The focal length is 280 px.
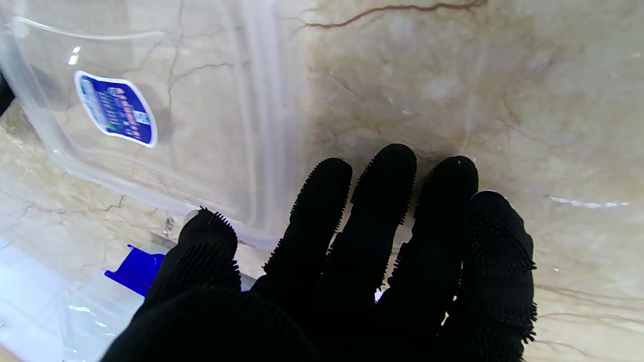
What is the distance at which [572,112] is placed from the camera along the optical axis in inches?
3.13

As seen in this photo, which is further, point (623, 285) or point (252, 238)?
point (252, 238)

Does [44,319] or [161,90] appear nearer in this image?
[161,90]

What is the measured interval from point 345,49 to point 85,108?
0.602 feet

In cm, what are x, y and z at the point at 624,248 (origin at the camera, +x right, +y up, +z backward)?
(10.8, -2.0, -9.4)

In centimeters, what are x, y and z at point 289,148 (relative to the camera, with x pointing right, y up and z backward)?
(-1.2, 2.0, -12.9)

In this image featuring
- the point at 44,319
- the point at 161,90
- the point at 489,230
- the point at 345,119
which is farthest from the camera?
the point at 44,319

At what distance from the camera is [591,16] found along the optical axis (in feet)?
0.222

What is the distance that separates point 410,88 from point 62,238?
490 millimetres

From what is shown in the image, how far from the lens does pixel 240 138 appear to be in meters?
0.138

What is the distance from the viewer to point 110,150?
19.6 cm

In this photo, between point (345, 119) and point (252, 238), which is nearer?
point (345, 119)

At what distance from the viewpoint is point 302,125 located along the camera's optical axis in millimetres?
120

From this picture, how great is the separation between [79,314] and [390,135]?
0.255m

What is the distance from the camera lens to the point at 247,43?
0.358 feet

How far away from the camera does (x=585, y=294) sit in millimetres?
109

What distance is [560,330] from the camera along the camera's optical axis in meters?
0.123

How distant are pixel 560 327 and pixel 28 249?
78.6 centimetres

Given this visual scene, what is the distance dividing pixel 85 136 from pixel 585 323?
31.3cm

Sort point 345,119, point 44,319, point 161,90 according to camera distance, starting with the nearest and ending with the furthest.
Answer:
point 345,119, point 161,90, point 44,319

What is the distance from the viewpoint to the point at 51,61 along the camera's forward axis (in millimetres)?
168

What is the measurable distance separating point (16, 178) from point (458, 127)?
46.4cm

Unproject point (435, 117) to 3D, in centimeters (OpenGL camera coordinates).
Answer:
(4.2, 2.5, -9.6)
